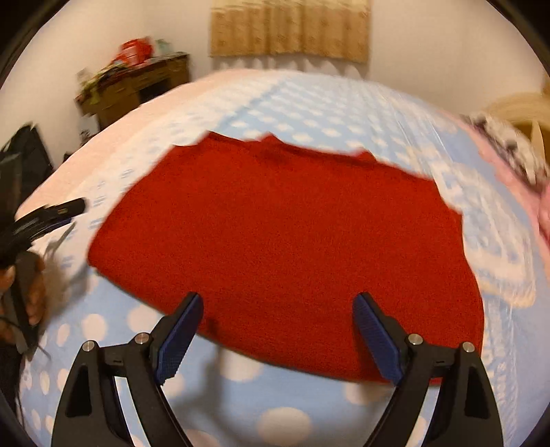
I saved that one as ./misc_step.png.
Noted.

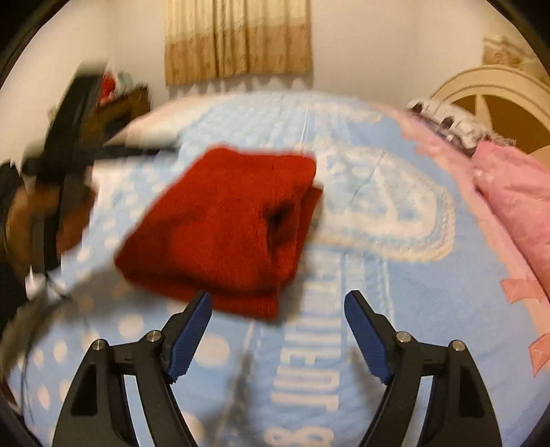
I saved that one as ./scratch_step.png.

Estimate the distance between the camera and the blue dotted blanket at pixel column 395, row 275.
Maybe 0.199 meters.
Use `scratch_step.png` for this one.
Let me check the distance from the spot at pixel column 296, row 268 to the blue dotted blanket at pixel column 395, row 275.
Somewhere around 0.109 meters.
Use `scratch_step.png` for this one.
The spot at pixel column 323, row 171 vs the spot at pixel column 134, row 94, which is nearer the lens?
The spot at pixel column 323, row 171, I think.
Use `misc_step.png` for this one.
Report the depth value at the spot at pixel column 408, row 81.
I'd estimate 1.228 meters.
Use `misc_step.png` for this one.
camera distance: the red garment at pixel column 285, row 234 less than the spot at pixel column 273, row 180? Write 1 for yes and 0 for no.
1
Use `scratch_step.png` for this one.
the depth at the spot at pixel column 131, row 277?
0.193 meters or so.
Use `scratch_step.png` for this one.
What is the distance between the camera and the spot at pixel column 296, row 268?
Approximately 0.211 meters.
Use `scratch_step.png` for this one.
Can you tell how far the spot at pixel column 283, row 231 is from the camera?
0.210 meters or so.
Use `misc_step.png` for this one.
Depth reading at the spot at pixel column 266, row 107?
Roughly 0.421 meters from the viewpoint.
